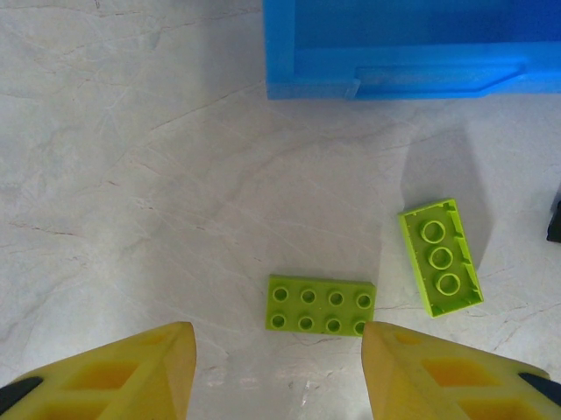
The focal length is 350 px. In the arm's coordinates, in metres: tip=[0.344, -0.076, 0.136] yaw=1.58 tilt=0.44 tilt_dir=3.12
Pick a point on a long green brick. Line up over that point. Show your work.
Long green brick: at (302, 305)
Going straight down, the gripper lands at: (273, 266)
Error right in the picture ~ 0.017 m
Error up in the picture ~ -0.022 m
Picture right, in the arm's axes = (cos(yaw), sin(yaw)) = (cos(1.58), sin(1.58)) = (-0.009, 1.000)
Picture up, in the arm's axes = (-sin(yaw), cos(yaw)) = (-1.000, -0.009)
Move = error right * picture right + error up * picture up = 0.017 * (-0.009, 1.000) + (-0.022) * (-1.000, -0.009) = (0.022, 0.017) m
Target = tip + move = (0.344, -0.076) + (0.022, 0.017) = (0.366, -0.059) m
Length of the move = sqrt(0.022**2 + 0.017**2) = 0.028 m
Lined up already (within 0.02 m)? 0.028 >= 0.02, so no
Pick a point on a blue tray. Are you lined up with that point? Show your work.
Blue tray: at (452, 63)
Going straight down, the gripper lands at: (273, 266)
Error right in the picture ~ 0.078 m
Error up in the picture ~ 0.098 m
Picture right, in the arm's axes = (cos(yaw), sin(yaw)) = (cos(1.58), sin(1.58)) = (-0.009, 1.000)
Picture up, in the arm's axes = (-sin(yaw), cos(yaw)) = (-1.000, -0.009)
Move = error right * picture right + error up * picture up = 0.078 * (-0.009, 1.000) + 0.098 * (-1.000, -0.009) = (-0.099, 0.077) m
Target = tip + move = (0.344, -0.076) + (-0.099, 0.077) = (0.245, 0.001) m
Length of the move = sqrt((-0.099)**2 + 0.077**2) = 0.125 m
Lined up (within 0.02 m)? 0.125 >= 0.02, so no
